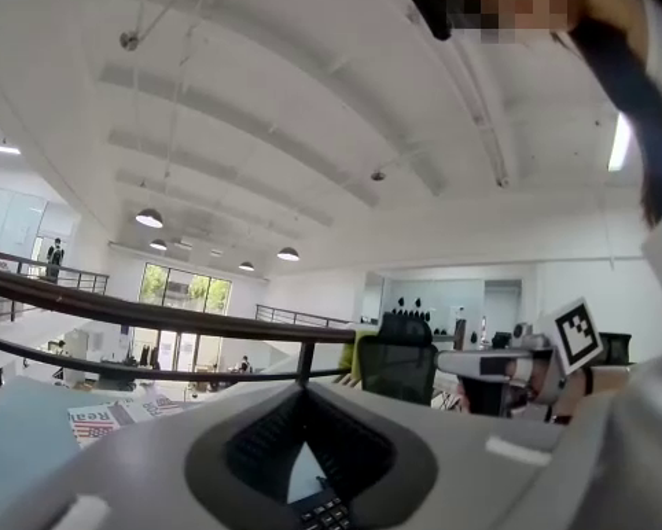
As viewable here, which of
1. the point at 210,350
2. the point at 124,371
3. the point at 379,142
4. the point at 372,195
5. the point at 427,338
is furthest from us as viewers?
the point at 210,350

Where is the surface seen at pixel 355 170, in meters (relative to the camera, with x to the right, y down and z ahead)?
(0.429, -1.582, 3.391)

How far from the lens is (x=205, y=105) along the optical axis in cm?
211.1

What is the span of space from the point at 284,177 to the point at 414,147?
223.2cm

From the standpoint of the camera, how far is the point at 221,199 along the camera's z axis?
4.09 m

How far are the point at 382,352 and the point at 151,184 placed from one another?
510.0cm

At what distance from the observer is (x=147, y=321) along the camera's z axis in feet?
1.46

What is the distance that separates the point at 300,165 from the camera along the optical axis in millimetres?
3365

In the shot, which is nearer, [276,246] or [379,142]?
[379,142]

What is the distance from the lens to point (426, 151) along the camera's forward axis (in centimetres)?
274.4

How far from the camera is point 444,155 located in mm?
2734

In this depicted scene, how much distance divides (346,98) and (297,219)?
9.558 ft

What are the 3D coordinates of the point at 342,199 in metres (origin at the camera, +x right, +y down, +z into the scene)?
(0.248, -1.302, 4.097)

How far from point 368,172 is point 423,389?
3253 millimetres

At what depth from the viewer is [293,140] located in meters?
2.91

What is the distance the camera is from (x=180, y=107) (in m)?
2.05

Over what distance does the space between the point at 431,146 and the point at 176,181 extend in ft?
14.86

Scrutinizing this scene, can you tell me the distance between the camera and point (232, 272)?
18.350 ft

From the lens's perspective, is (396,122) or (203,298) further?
(203,298)

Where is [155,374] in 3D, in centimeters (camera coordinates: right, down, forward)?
(-54.0, 34.1, 45.1)

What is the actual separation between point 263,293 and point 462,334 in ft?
16.45

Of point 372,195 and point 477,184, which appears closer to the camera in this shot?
point 477,184

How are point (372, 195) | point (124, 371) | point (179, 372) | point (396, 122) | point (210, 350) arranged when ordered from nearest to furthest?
point (124, 371) < point (179, 372) < point (396, 122) < point (372, 195) < point (210, 350)
